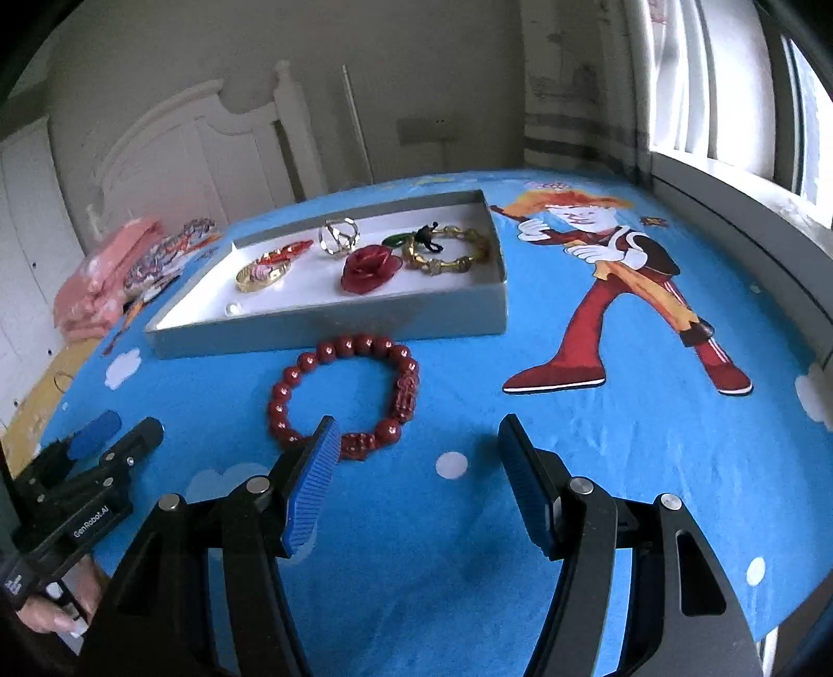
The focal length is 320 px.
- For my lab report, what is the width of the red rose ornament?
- 4.6 cm.
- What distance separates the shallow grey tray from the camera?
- 18.3 cm.
